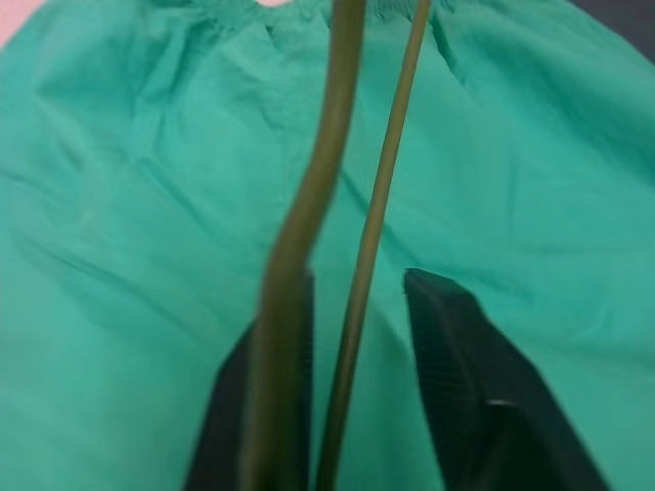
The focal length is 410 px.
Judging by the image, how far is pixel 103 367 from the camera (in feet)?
0.438

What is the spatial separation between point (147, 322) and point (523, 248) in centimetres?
13.8

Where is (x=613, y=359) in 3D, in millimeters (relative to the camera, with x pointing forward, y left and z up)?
(133, -96, -38)

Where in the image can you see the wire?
(306, 204)

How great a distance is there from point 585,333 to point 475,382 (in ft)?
0.324

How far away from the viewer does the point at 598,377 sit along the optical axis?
0.430 ft

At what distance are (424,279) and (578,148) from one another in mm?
122

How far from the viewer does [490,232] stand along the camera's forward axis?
0.490 feet

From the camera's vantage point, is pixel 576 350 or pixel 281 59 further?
pixel 281 59

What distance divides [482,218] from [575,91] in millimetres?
73

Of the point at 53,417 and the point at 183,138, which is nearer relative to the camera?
the point at 53,417

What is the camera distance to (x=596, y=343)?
0.135 m

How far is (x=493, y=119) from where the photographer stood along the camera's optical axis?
168 millimetres

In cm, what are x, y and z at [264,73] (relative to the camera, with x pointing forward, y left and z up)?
(18.5, 3.0, 8.1)

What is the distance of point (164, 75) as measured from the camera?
0.631ft

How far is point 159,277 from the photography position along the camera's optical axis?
0.475 feet

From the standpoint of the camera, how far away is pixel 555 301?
141 mm
